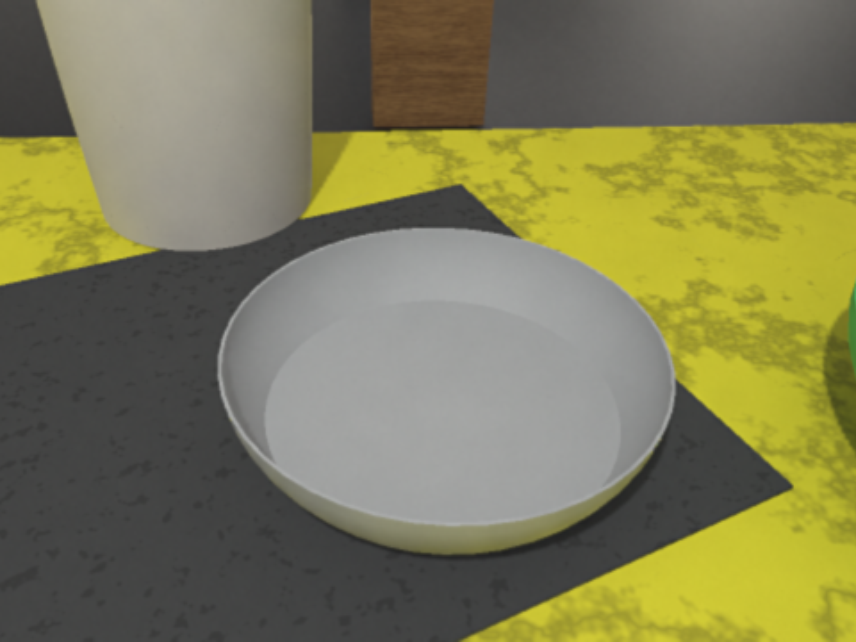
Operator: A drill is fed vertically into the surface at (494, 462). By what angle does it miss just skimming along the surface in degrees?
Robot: 90 deg
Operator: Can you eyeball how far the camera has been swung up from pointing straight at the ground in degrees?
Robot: 52 deg
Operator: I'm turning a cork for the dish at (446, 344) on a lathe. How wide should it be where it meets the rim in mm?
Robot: 146 mm
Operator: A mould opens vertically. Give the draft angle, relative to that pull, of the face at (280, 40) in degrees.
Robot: 2 deg
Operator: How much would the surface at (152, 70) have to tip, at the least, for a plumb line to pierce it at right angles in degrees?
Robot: 88 deg
